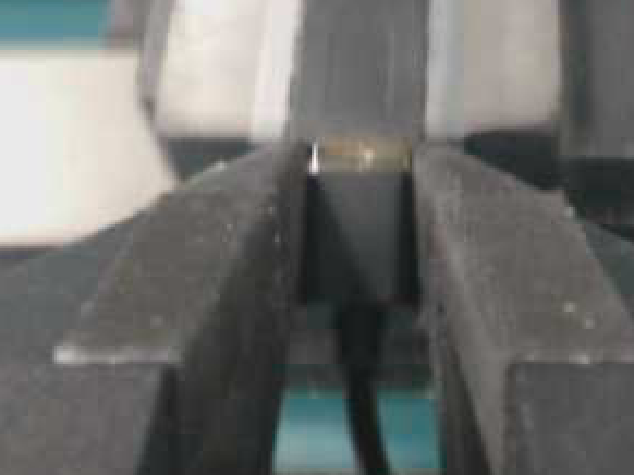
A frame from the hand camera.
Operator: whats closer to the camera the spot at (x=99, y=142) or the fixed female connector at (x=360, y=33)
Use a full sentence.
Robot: Between the spot at (x=99, y=142) and the fixed female connector at (x=360, y=33), the lens is nearest to the fixed female connector at (x=360, y=33).
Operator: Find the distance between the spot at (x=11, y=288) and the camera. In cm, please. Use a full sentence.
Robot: The spot at (x=11, y=288) sits 10.2 cm from the camera.
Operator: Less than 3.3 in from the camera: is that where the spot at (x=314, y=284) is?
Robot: Nope
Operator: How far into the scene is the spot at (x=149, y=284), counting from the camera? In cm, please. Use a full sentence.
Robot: Seen from the camera, the spot at (x=149, y=284) lies at a depth of 10.4 cm.
